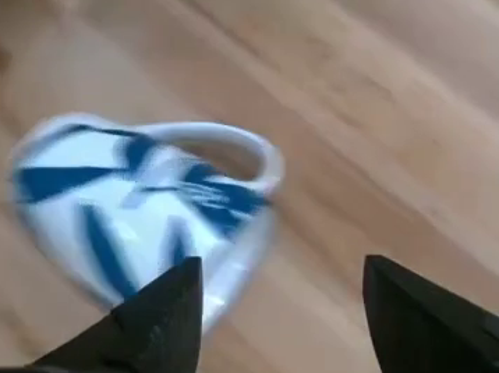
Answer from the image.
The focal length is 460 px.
Operator: Looking down the gripper's axis, how far ahead of the tips is the mug near (x=128, y=206)? Roughly is fine. Reply in plain English.
Robot: Measured along the approach axis, the fingertips are short of the mug near (x=128, y=206) by 75 mm.
Operator: In order to align with the mug near (x=128, y=206), should the arm translate left or right? Reply in plain English.
Robot: To center on the mug near (x=128, y=206), the arm must translate left.
